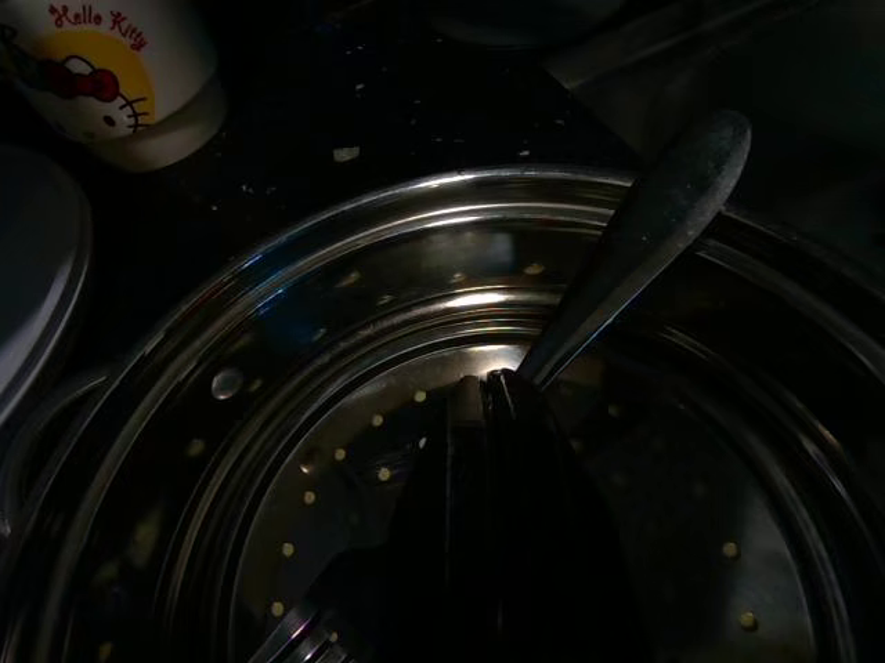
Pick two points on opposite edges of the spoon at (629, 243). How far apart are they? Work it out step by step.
Physical size ≈ 1.4 cm
Opposite edges: (609, 223), (660, 272)
Apparent size = √((660 − 609)² + (272 − 223)²) = 71 px
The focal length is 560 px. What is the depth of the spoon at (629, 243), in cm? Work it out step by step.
Distance = focal length × physical size ÷ apparent size = 560 × 1.4 ÷ 71 = 11.0 cm
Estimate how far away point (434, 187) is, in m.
0.15
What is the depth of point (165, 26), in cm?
23.4
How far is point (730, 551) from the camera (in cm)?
13.5
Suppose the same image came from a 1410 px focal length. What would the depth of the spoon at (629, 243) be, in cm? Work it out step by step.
Distance = focal length × physical size ÷ apparent size = 1410 × 1.4 ÷ 71 = 27.8 cm
